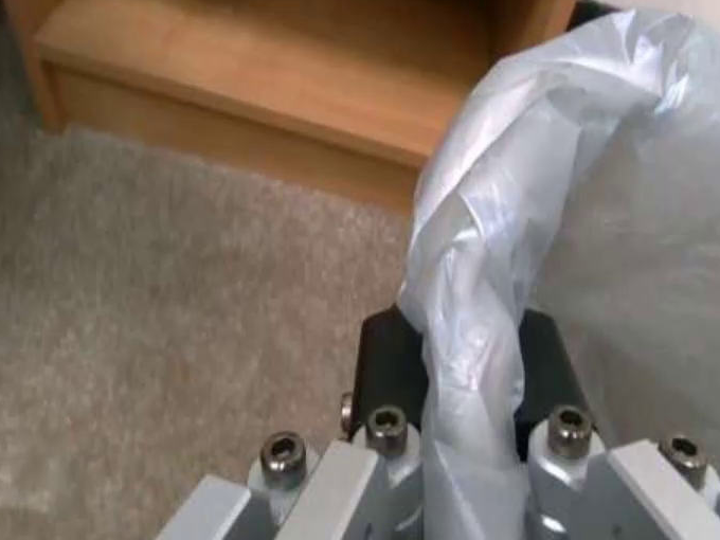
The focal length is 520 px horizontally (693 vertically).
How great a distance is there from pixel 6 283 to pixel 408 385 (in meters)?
0.386

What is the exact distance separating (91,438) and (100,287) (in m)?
0.091

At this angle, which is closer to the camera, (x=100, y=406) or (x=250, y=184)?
(x=100, y=406)

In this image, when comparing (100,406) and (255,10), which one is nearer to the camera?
(100,406)

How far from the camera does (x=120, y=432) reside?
13.95 inches

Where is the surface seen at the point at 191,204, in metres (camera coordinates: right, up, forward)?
(-0.140, 0.041, 0.446)

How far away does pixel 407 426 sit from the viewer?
0.100 m

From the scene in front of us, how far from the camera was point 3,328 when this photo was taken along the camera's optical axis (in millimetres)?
376

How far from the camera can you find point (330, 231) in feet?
1.490

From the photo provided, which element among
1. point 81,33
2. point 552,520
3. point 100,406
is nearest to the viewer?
point 552,520

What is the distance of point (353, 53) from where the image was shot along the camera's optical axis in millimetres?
466

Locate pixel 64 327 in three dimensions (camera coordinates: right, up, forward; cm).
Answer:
(-20.9, -3.1, 38.2)

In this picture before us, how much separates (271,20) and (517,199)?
406 mm

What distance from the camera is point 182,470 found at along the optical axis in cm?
34.9

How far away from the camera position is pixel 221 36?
44.6cm

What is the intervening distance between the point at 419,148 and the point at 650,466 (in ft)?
1.183

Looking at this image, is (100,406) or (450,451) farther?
(100,406)

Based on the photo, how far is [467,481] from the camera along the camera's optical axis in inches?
3.66

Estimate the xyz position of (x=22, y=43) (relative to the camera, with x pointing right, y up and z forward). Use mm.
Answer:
(-258, 130, 421)

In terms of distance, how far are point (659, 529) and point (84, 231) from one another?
0.437 m

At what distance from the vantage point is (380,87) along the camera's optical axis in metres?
0.451

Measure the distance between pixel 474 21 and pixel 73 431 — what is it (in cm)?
43.9

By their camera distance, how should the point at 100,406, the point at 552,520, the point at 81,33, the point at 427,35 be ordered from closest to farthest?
1. the point at 552,520
2. the point at 100,406
3. the point at 81,33
4. the point at 427,35
